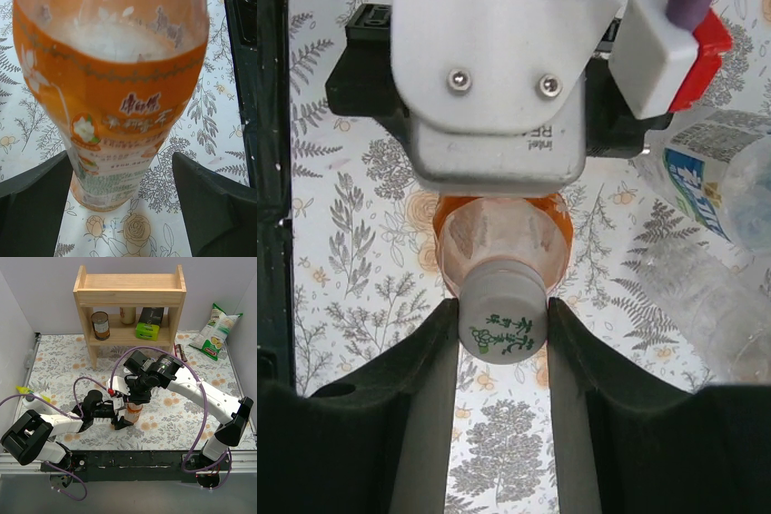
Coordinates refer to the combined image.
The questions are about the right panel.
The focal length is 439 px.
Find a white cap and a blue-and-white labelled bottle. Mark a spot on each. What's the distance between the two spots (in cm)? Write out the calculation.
White cap: pixel (500, 327), depth ≈ 13.1 cm
Blue-and-white labelled bottle: pixel (737, 186), depth ≈ 22.2 cm
Gap across the image ≈ 13.3 cm
Depth gap = 22.2 - 13.1 = 9.1 cm
Straight-line distance = sqrt(gap across the image^2 + depth gap^2) = sqrt(13.3^2 + 9.1^2) = 16.1 cm
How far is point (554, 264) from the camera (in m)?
0.161
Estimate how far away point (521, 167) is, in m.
0.102
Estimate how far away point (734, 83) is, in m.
0.345
